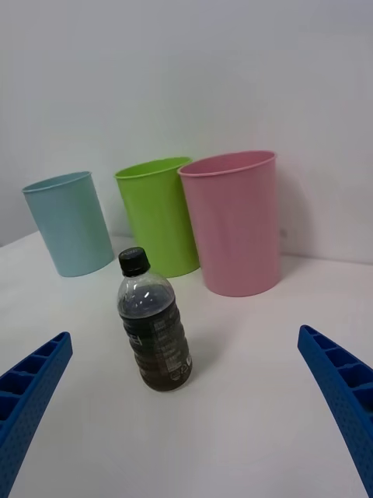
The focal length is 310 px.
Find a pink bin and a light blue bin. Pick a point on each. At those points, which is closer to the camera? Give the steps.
Pink bin: at (235, 222), depth ~ 47.8 cm
Light blue bin: at (69, 222), depth ~ 69.0 cm
Depths: 47.8 < 69.0
Closer: pink bin
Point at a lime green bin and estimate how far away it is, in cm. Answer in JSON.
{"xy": [158, 216], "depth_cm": 58.8}
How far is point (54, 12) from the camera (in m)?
0.700
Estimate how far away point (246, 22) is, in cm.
50.0
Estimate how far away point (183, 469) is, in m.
0.295
